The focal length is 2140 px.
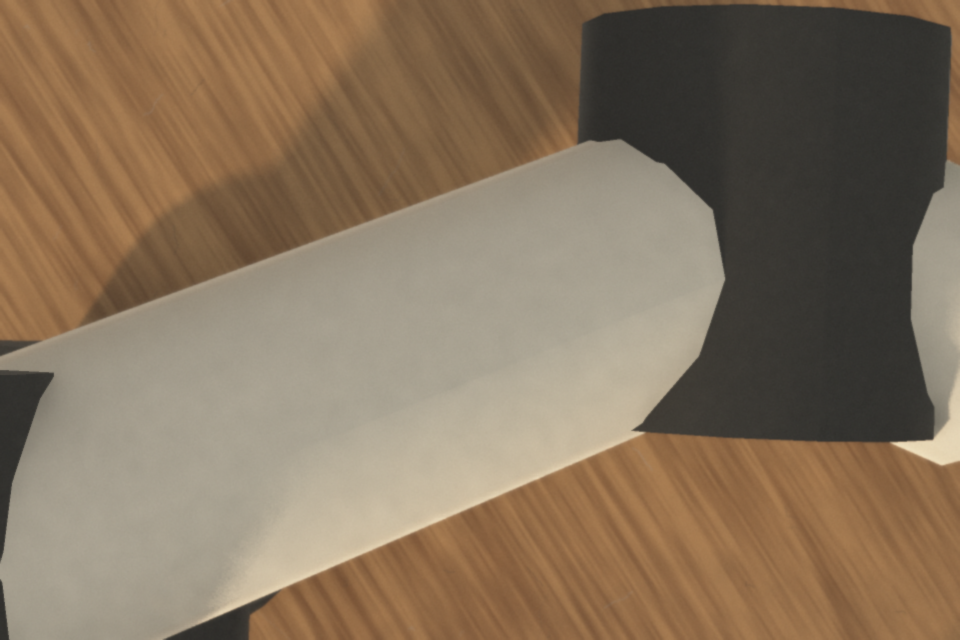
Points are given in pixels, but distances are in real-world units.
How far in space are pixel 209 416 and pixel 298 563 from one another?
0.143 feet

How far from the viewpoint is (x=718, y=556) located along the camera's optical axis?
0.842 meters

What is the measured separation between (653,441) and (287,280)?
1.228 feet

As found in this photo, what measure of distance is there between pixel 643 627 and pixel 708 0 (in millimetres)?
248

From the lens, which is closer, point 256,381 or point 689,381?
point 256,381

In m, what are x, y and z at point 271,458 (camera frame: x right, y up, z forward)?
(-0.046, -0.030, 0.467)

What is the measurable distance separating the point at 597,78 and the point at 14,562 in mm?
192

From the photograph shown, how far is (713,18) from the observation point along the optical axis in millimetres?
511

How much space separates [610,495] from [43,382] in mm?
411

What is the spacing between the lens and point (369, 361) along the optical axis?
0.477m

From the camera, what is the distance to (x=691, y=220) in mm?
509

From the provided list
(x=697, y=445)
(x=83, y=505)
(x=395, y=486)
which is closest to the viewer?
(x=83, y=505)

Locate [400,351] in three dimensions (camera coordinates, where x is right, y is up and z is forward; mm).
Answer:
(-18, -7, 480)

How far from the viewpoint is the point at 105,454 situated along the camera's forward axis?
0.455 m

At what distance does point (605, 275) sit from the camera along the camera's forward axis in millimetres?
499

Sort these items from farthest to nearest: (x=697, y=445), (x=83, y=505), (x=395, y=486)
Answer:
(x=697, y=445) → (x=395, y=486) → (x=83, y=505)

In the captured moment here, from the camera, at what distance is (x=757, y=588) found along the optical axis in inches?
33.15

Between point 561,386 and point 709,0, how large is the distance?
37.8cm

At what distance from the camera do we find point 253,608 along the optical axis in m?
0.809

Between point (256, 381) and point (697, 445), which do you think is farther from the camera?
point (697, 445)

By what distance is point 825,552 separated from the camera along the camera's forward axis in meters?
0.842

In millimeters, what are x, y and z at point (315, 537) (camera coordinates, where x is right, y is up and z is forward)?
(-37, -49, 481)
